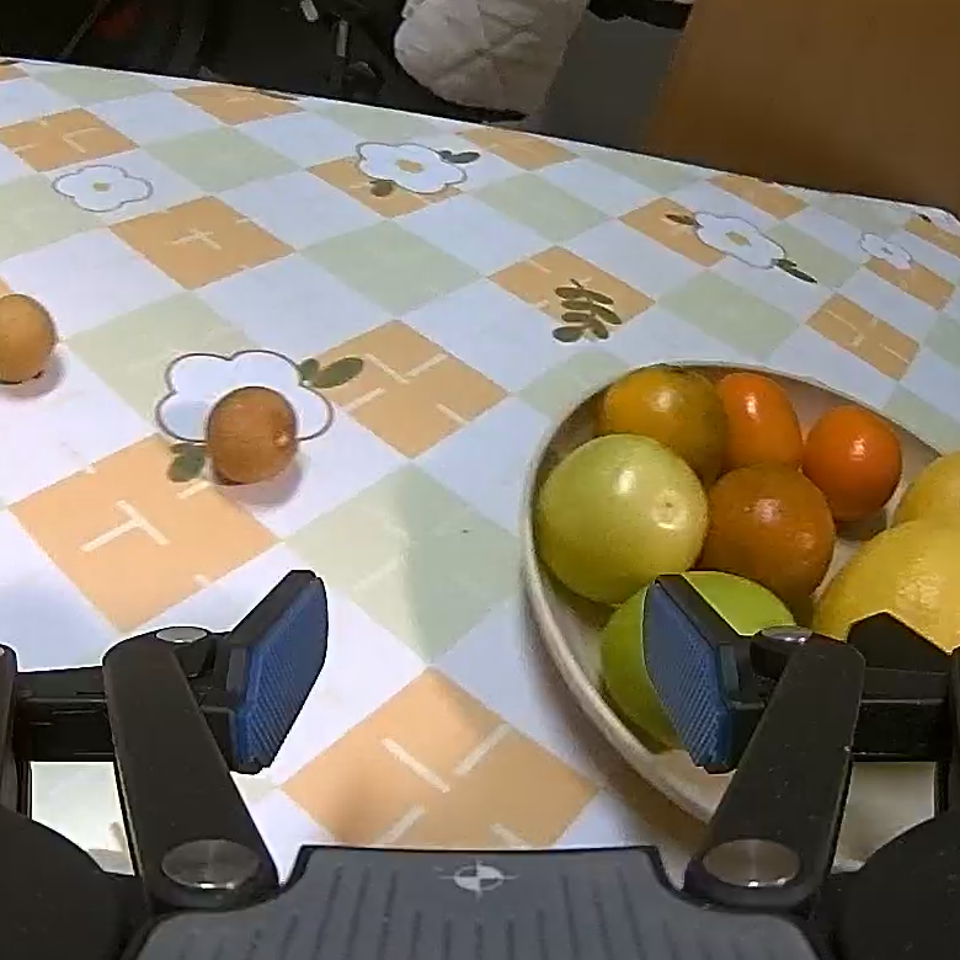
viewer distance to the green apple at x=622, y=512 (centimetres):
23.6
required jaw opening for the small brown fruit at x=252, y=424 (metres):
0.027
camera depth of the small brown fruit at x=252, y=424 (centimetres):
25.2
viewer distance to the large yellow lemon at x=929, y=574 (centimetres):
22.0
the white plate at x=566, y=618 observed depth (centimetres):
23.6
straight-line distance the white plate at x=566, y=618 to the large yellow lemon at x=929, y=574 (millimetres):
98
